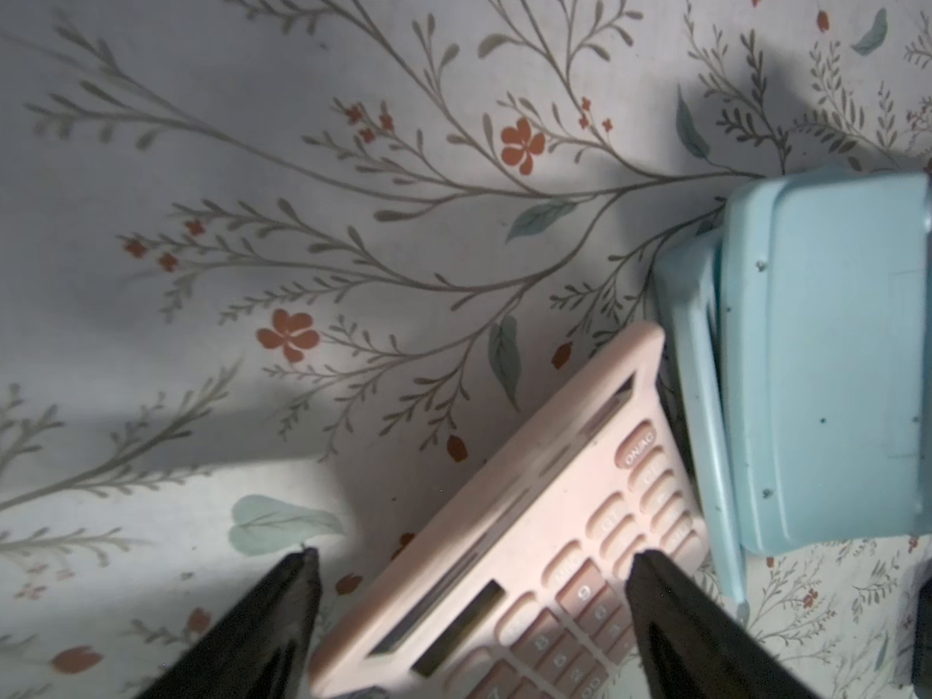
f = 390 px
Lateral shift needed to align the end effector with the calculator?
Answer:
right: 0.3 inches
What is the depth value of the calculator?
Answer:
about 4.5 inches
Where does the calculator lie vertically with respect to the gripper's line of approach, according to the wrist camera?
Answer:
down: 1.1 inches
